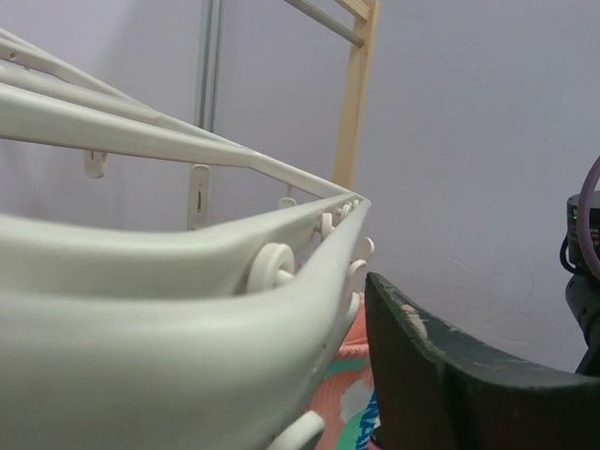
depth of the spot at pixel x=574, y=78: 66 centimeters.
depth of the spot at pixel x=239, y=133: 79 centimeters.
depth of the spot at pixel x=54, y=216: 49 centimeters.
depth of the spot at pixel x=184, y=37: 70 centimeters.
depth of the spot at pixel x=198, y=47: 75 centimeters.
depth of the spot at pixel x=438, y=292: 77 centimeters.
